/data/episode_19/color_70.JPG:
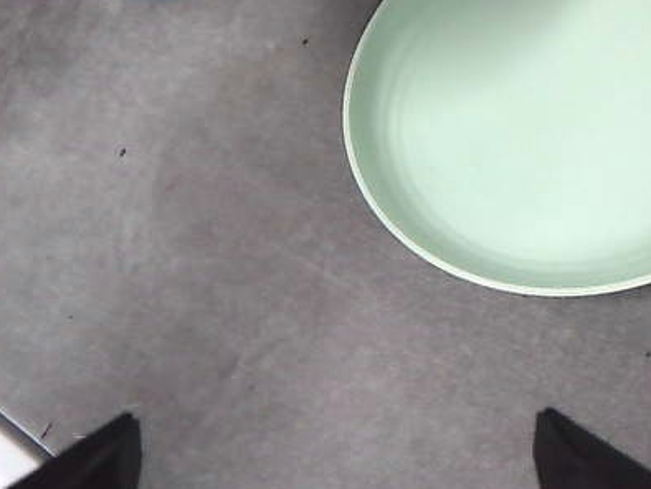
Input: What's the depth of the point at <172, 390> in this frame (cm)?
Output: 36.4
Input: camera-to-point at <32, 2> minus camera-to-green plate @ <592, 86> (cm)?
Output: 17.0
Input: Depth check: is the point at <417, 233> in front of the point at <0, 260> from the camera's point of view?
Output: yes
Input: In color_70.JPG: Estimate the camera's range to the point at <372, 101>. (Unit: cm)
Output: 36.6
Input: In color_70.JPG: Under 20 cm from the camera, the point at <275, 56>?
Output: no
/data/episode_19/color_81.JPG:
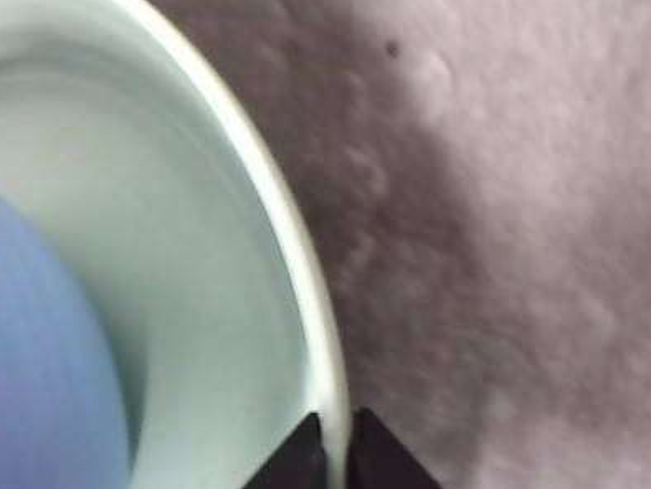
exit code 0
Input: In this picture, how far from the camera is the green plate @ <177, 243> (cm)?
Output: 15.7
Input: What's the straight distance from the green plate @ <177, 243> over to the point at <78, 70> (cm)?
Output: 4.4
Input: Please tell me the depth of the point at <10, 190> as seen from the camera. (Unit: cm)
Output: 17.9
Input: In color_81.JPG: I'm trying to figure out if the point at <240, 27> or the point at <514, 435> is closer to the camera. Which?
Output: point at <514, 435>
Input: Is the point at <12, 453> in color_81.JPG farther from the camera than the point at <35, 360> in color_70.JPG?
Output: no
